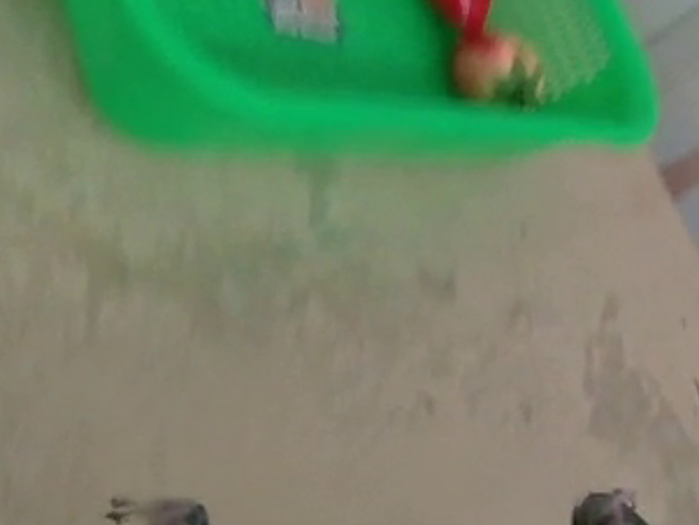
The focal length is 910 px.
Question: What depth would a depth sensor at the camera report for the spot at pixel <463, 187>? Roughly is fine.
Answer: The camera is 56 centimeters from the spot at pixel <463, 187>.

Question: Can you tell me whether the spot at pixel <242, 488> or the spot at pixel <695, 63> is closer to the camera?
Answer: The spot at pixel <242, 488> is closest.

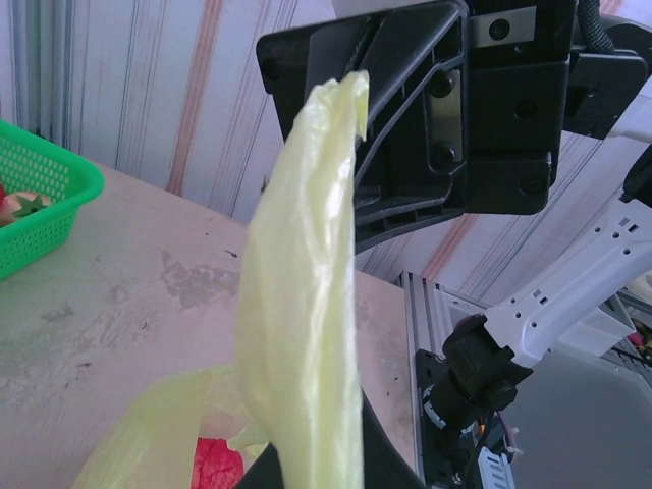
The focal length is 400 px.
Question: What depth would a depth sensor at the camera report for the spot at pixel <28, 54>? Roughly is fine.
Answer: The camera is 64 centimeters from the spot at pixel <28, 54>.

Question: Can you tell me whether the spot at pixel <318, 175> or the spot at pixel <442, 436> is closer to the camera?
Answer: The spot at pixel <318, 175> is closest.

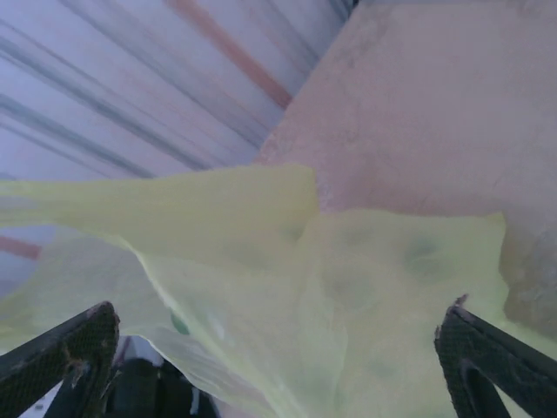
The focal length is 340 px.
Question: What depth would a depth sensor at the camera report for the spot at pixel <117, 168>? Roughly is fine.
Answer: The camera is 65 centimeters from the spot at pixel <117, 168>.

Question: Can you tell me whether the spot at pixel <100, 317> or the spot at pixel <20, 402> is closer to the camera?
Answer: The spot at pixel <20, 402> is closest.

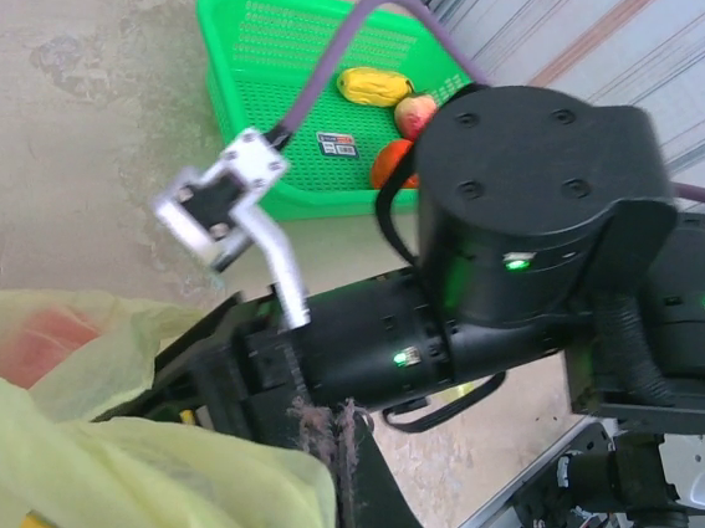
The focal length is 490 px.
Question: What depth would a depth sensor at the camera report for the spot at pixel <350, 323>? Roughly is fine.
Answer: The camera is 19 centimeters from the spot at pixel <350, 323>.

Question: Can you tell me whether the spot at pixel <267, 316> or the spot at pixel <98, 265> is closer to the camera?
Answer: The spot at pixel <267, 316> is closest.

